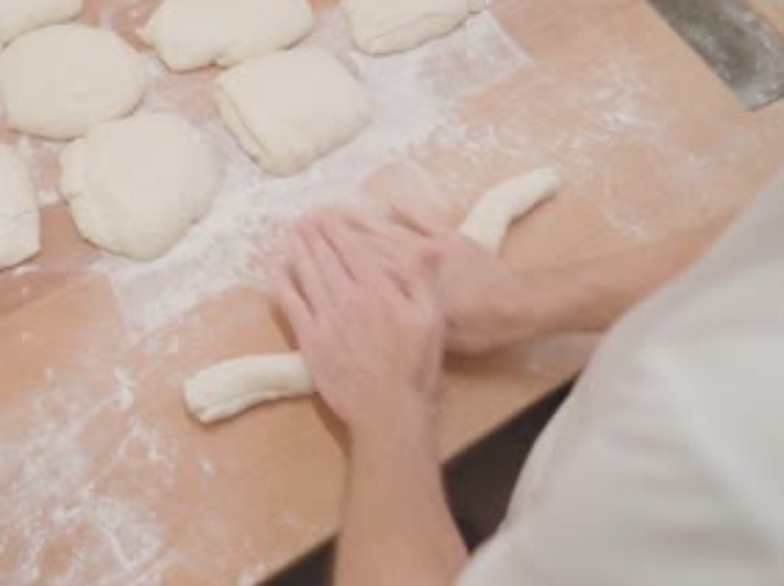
[request] ok so point 521,26 and the elongated dough piece seen at 293,370, which one is further away from the camera in this shot
[reply] The more distant is point 521,26.
[request] the depth at point 1,206? No need to be exact.
[reply] Close to 89 centimeters.
[request] Along the viewing direction, how far away is point 346,312? No need to be exact.
[reply] Estimated at 82 centimeters.
